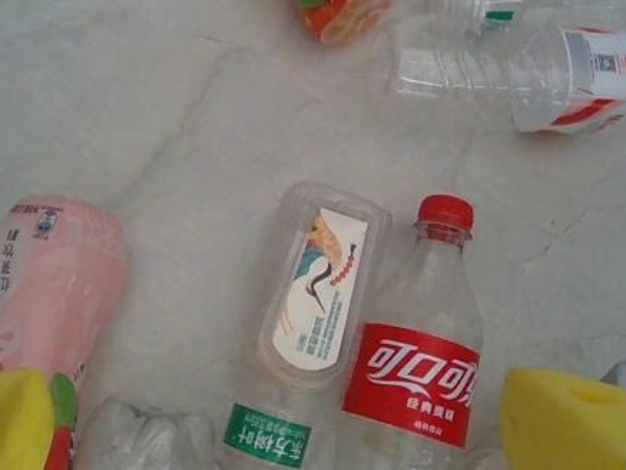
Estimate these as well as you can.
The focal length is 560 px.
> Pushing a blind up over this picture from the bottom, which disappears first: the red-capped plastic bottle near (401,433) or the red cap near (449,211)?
the red-capped plastic bottle
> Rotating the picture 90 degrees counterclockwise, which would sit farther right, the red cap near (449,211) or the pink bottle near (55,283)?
the pink bottle
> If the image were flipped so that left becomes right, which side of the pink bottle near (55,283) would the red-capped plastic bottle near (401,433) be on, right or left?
left
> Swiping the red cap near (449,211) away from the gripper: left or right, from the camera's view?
right
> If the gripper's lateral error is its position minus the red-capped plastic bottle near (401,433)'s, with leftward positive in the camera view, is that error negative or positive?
positive
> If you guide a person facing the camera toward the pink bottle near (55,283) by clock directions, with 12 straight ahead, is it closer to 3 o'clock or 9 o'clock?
3 o'clock
